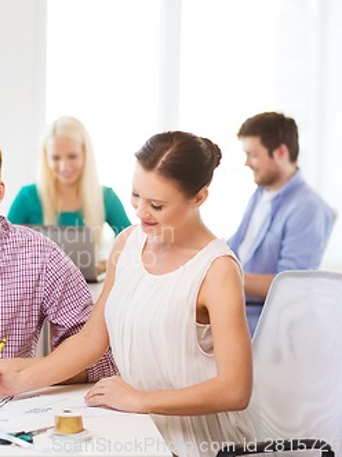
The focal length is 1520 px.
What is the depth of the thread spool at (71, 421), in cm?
263.1
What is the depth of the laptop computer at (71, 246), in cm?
431.5
